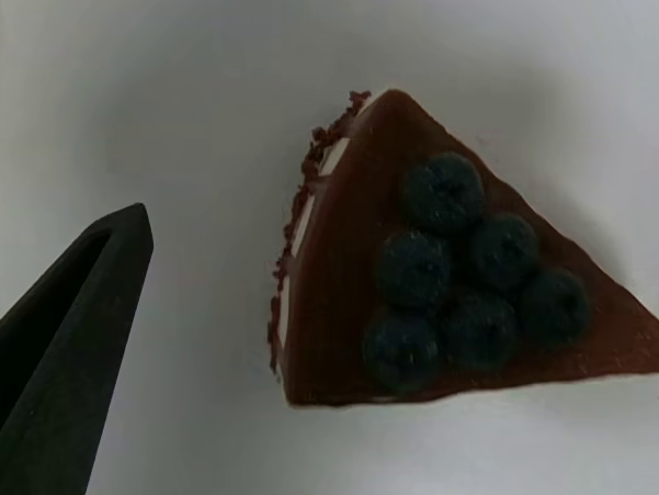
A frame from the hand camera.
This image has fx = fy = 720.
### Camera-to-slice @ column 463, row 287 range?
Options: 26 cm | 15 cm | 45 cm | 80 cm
15 cm

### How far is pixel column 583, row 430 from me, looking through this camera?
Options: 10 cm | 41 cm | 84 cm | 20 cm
20 cm

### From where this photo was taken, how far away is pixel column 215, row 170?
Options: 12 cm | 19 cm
19 cm

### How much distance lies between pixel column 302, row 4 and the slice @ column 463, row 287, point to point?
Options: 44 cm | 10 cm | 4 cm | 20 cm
10 cm

